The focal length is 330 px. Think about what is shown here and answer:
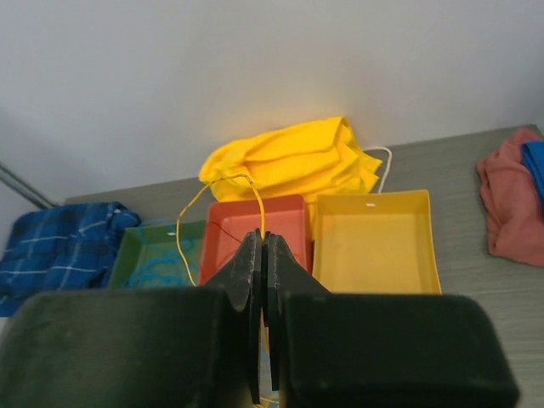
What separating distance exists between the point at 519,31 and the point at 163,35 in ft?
1.781

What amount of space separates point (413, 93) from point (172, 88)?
43.2 cm

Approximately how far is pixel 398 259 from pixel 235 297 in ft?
1.714

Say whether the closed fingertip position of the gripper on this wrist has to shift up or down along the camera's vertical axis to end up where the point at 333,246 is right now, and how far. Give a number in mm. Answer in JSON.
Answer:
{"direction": "down", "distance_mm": 57}

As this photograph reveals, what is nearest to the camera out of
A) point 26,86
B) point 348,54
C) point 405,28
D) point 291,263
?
point 291,263

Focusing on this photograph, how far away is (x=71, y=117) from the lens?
0.657m

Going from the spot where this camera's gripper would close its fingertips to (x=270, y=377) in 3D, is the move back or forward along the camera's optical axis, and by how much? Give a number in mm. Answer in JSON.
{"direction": "back", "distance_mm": 82}

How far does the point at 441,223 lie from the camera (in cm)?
56.7

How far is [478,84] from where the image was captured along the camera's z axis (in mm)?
569

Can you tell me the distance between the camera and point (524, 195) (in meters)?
0.487

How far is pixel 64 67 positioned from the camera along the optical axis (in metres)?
0.568

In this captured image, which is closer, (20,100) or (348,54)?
(348,54)

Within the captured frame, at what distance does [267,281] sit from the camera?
0.092m

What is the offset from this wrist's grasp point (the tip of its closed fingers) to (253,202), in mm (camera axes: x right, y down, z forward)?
(-34, -20, 470)

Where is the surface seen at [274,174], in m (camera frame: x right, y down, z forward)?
(0.001, -0.052, 0.598)

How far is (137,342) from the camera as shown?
0.031 m

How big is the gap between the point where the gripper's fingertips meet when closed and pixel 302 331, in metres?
0.117

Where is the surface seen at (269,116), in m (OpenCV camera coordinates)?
(-0.007, -0.169, 0.641)

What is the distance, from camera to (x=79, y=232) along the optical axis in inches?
29.16

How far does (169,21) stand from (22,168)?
56.5cm

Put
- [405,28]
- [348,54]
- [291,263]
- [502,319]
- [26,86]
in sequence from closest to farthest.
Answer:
[291,263], [502,319], [405,28], [348,54], [26,86]

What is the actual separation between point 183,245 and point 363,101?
0.448 m

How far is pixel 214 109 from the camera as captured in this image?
0.633m

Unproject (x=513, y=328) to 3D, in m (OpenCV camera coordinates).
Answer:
(0.331, 0.172, 0.453)

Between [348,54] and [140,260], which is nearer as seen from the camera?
[348,54]

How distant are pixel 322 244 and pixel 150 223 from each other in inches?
15.53

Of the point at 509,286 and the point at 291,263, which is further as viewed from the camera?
the point at 509,286
